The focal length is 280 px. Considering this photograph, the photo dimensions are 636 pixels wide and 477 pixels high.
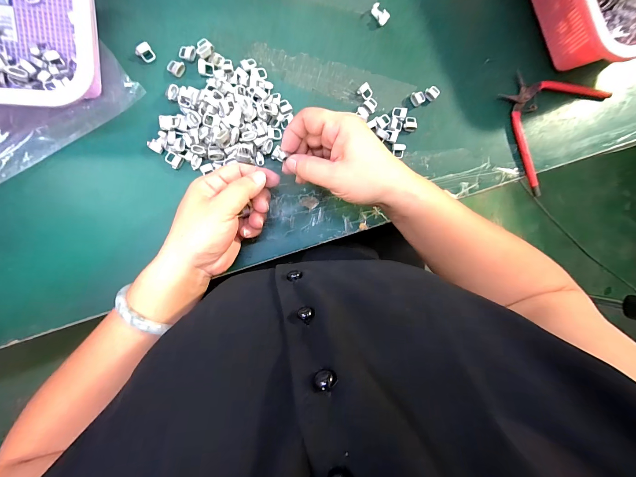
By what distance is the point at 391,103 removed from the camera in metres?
0.33

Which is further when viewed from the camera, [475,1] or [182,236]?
[475,1]

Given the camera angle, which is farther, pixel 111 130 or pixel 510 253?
pixel 111 130

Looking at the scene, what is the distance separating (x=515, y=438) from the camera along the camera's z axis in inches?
4.99

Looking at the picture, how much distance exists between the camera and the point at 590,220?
4.186 feet

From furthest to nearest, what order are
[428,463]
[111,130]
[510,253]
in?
[111,130] → [510,253] → [428,463]

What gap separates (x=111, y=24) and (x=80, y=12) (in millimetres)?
77

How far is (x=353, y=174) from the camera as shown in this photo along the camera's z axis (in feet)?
0.76

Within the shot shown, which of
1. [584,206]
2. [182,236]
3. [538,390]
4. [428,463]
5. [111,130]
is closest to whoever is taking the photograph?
[428,463]

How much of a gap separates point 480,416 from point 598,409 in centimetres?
5.6

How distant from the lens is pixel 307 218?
0.32m

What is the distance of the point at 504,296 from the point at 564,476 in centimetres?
16.7

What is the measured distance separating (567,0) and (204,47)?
0.39 metres

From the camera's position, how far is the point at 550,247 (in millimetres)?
1272

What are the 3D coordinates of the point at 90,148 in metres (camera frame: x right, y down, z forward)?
(-0.240, -0.095, 0.290)

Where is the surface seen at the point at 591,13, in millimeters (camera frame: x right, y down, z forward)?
(271, -223, 273)

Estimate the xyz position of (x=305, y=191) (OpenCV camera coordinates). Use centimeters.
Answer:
(-1.4, -5.4, 31.4)

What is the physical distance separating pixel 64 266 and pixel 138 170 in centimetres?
12.7

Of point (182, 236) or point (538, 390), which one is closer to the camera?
point (538, 390)

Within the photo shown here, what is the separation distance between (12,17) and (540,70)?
22.88 inches

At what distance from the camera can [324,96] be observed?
320 mm

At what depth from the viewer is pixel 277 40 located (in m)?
0.31

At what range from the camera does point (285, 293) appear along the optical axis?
0.20m
